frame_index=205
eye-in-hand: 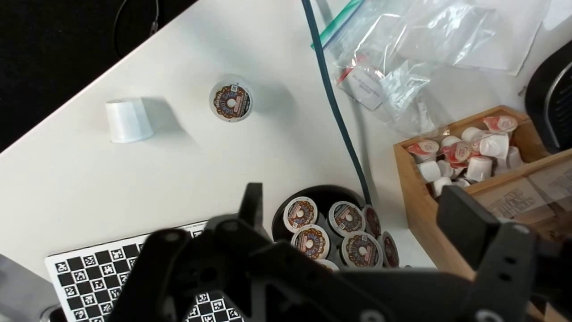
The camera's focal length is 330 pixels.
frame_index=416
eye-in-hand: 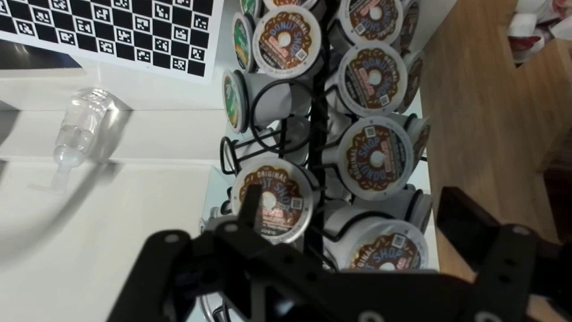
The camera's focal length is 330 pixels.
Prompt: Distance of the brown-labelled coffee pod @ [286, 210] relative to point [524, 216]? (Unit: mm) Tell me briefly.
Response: ~181 millimeters

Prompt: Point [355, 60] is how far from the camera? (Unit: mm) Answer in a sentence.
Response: Its depth is about 208 millimeters.

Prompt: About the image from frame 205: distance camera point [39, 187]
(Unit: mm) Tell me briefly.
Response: Estimated at 421 millimeters.

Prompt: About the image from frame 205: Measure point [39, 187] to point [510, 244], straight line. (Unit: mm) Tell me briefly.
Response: 503 millimeters

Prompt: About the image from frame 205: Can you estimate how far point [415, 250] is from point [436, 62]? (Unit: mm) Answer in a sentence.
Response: I get 338 millimeters.

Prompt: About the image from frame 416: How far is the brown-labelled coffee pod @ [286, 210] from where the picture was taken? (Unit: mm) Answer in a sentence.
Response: That's 181 millimeters.

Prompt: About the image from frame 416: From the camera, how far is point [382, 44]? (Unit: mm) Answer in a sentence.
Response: It's 212 millimeters away.

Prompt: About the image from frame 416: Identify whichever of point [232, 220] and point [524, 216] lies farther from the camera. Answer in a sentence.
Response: It's point [524, 216].

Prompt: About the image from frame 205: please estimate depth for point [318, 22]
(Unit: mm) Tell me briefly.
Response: Around 373 millimeters.

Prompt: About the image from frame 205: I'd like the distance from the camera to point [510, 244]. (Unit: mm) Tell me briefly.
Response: About 103 millimeters from the camera.

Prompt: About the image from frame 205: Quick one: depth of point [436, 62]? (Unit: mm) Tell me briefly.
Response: 413 millimeters, roughly.

